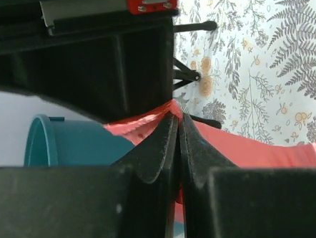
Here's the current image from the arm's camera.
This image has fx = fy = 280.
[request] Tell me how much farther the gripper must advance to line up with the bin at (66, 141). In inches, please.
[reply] 3.8 in.
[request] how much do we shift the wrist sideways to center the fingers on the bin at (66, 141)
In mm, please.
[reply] Left 152 mm.
